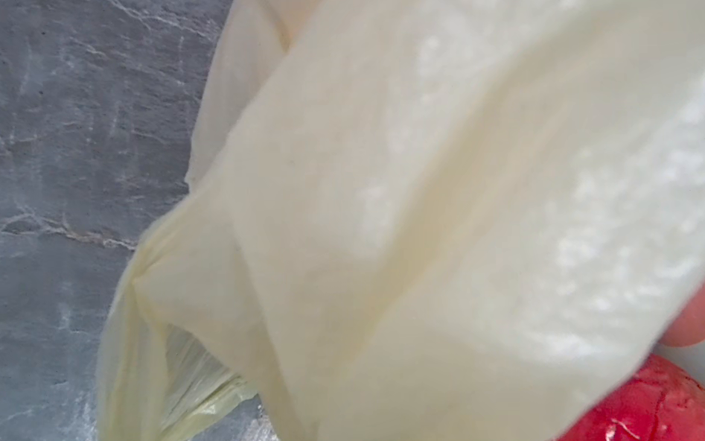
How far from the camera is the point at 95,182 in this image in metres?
0.137

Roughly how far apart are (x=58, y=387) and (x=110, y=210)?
0.144 feet

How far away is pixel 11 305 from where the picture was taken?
0.137 metres

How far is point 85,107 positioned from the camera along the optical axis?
0.444ft

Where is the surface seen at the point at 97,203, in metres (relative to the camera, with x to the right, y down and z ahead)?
(-0.065, -0.005, 0.138)

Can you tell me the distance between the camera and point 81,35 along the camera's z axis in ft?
0.439

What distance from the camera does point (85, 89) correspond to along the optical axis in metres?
0.135

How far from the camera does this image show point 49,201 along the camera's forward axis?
136 millimetres

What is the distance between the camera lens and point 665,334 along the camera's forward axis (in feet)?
0.523

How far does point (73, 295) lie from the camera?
5.46 inches

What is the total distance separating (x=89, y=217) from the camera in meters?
0.138

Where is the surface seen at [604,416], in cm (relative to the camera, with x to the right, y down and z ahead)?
(6.6, 4.7, 12.9)

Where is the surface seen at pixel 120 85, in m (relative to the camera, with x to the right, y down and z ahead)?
(-0.060, -0.034, 0.136)
